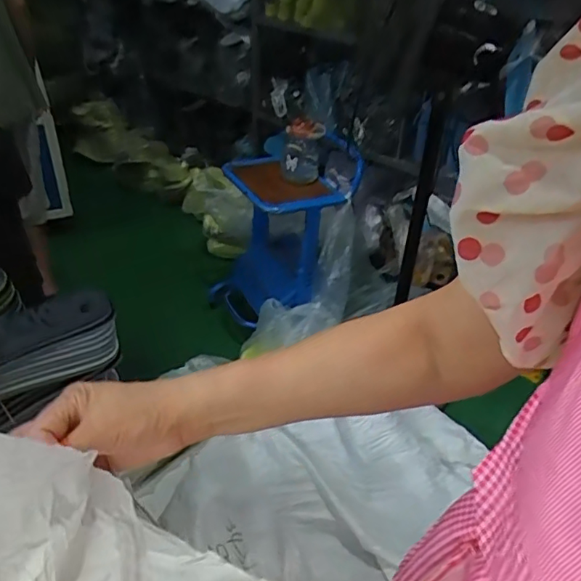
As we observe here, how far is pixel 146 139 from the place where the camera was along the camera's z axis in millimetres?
2473

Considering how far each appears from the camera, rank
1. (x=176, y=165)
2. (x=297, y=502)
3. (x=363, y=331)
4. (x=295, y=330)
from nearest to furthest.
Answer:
(x=363, y=331) < (x=297, y=502) < (x=295, y=330) < (x=176, y=165)

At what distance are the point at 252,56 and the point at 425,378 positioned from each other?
1.743 meters

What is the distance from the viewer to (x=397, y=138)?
68.76 inches

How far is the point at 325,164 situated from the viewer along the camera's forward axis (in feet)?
6.451

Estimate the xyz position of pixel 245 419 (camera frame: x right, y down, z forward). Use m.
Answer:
(-0.034, 0.095, 0.396)

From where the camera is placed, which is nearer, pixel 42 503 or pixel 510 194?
pixel 510 194

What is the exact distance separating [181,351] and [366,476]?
3.464 feet

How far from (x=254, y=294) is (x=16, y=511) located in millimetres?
1610

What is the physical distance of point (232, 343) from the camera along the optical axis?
6.493 ft

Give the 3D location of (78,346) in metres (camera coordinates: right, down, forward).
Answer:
(-0.198, 0.052, 0.500)

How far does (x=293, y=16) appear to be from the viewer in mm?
1683

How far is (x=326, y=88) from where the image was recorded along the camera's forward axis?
6.003 feet

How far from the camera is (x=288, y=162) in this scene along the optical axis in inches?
59.03

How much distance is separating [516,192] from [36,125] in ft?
5.794

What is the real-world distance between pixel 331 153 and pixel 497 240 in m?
1.754

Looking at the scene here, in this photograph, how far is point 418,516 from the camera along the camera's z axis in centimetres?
99.7

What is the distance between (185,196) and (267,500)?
65.42 inches

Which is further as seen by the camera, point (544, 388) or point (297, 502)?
point (297, 502)

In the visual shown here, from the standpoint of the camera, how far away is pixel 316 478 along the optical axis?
953mm

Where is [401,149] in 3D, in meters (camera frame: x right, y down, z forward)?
(0.373, -0.472, 1.792)

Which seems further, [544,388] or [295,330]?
[295,330]

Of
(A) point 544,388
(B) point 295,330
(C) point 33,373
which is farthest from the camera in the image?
(B) point 295,330
